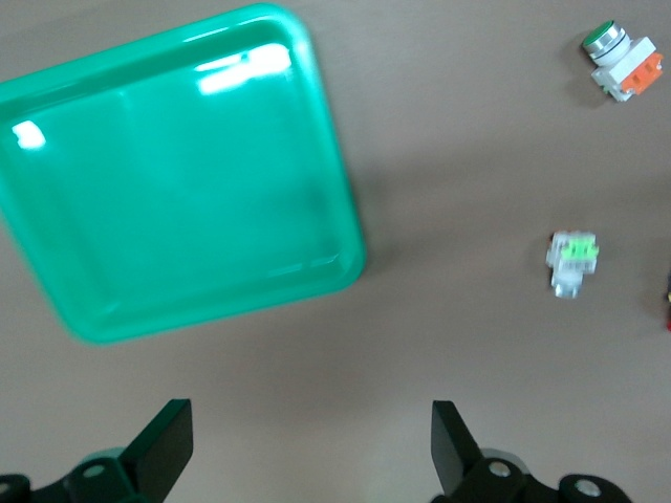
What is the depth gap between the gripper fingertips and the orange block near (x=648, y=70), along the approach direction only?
About 200 mm.
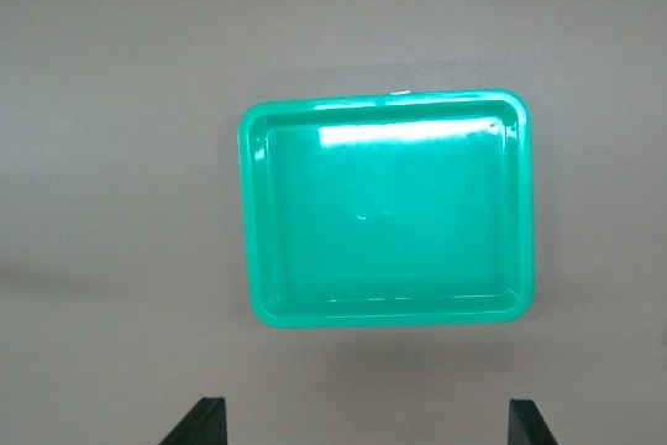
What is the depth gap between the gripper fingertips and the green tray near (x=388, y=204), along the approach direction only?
About 418 mm.
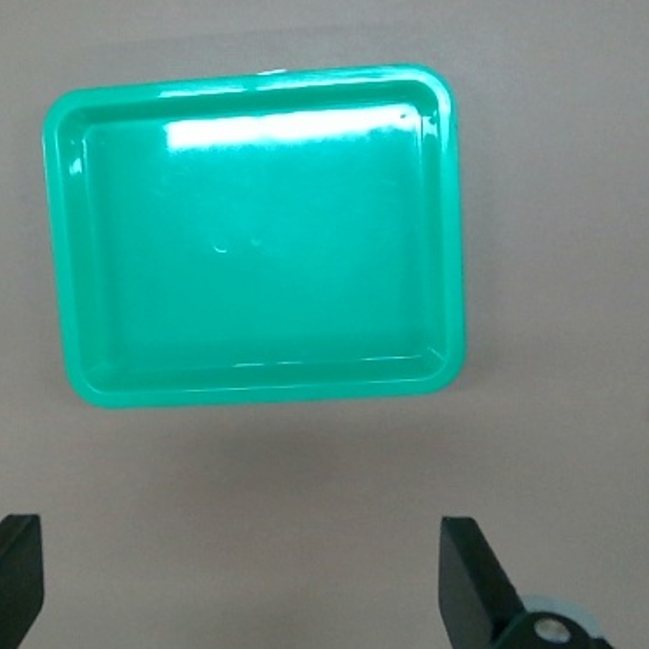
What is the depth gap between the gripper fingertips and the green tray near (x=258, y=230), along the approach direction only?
About 416 mm.
